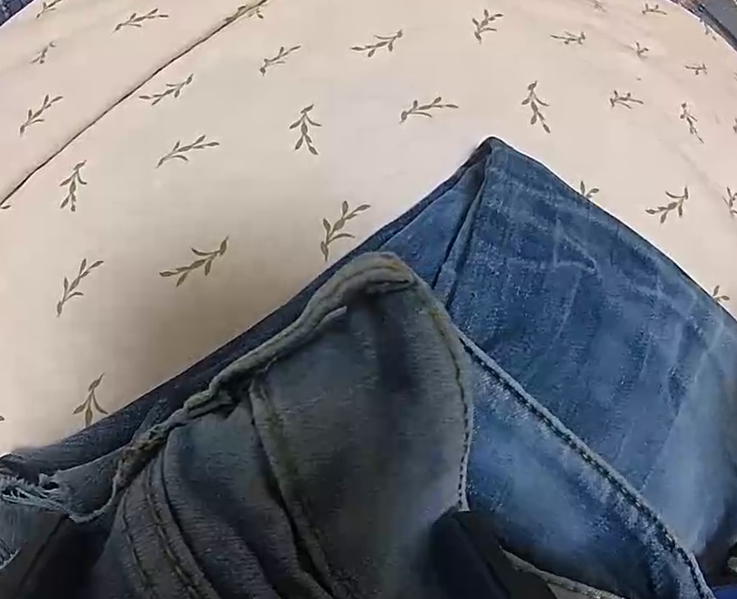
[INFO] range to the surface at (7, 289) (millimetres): 190
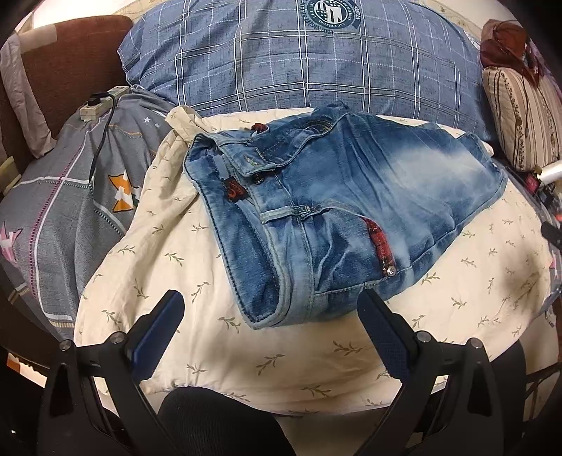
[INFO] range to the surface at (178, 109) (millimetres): 347
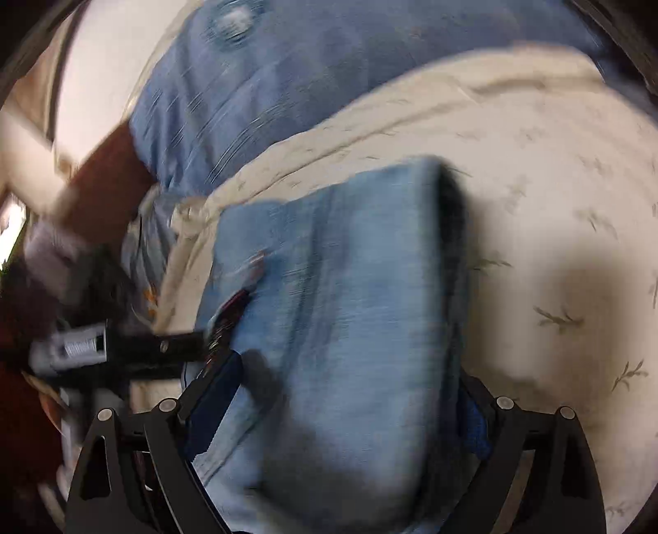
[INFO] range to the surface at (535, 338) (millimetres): 83
